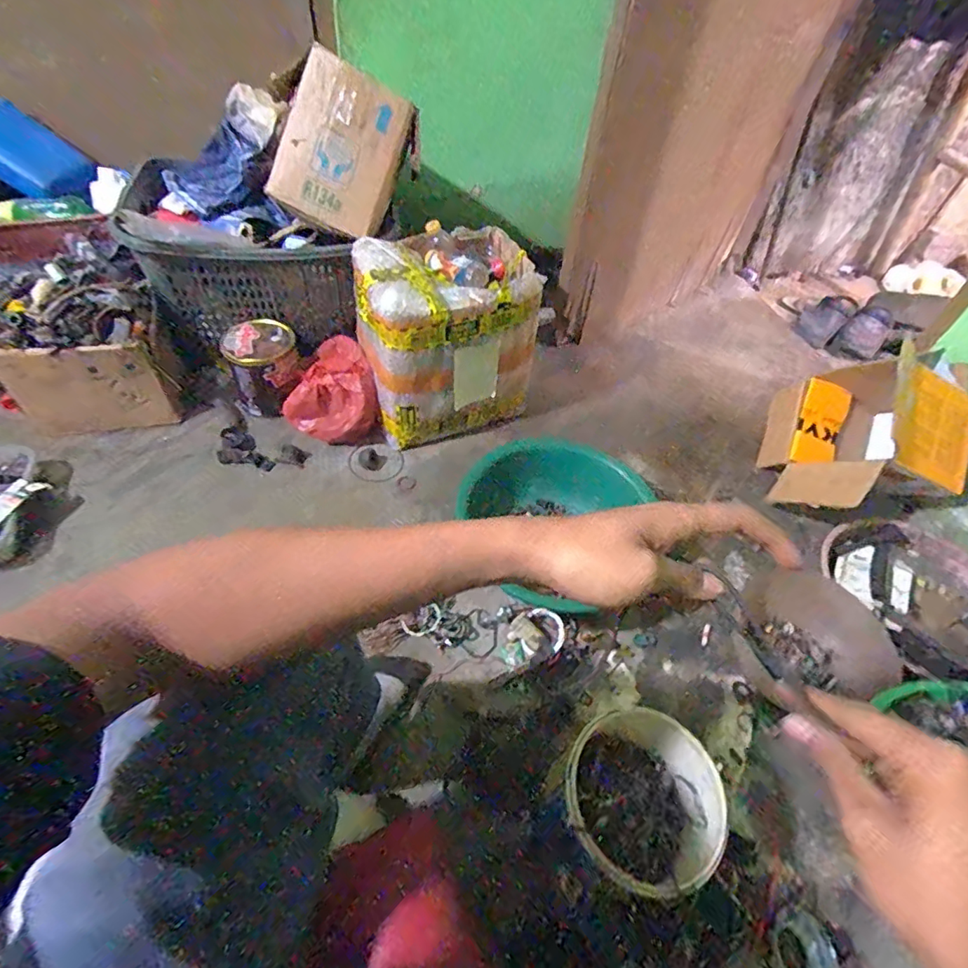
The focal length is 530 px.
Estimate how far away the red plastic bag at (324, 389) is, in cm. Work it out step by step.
Opposite edges: (338, 335), (337, 445)
Physical size: about 23.7 cm
Size in pixels = sqrt((338 - 337)^2 + (445 - 335)^2) = 110 px
Distance from the camera = focal length * physical size / size in pixels = 530 * 23.7 / 110 = 114.2 cm
